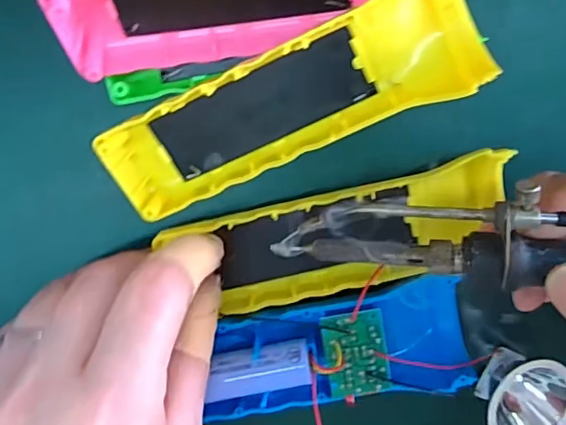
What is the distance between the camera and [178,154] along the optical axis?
0.751ft

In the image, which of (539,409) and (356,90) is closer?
(356,90)

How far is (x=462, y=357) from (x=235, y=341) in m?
0.104

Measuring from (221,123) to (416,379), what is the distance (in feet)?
0.458

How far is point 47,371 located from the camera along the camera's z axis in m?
0.168

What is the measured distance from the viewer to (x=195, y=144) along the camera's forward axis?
8.92 inches

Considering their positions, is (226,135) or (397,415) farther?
(397,415)

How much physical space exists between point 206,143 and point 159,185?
1.18 inches

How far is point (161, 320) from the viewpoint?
6.73 inches

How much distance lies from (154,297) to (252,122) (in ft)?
0.277

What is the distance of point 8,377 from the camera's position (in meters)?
0.171

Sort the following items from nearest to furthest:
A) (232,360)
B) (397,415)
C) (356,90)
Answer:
1. (356,90)
2. (232,360)
3. (397,415)

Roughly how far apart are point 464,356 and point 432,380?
0.072 ft

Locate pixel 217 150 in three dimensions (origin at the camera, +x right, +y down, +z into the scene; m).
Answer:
(-0.027, -0.028, 0.227)

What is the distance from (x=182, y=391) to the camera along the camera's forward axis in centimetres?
20.1

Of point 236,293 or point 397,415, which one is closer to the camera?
point 236,293

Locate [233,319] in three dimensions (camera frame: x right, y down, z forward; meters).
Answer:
(-0.020, 0.044, 0.236)

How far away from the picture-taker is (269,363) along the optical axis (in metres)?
0.224

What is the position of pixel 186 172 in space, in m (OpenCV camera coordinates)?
(-0.041, -0.018, 0.233)

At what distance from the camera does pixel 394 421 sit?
0.280 metres

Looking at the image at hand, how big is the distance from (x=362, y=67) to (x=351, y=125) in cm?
2.3

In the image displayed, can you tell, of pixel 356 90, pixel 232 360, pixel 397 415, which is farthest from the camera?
pixel 397 415

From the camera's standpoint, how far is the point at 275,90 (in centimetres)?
21.4
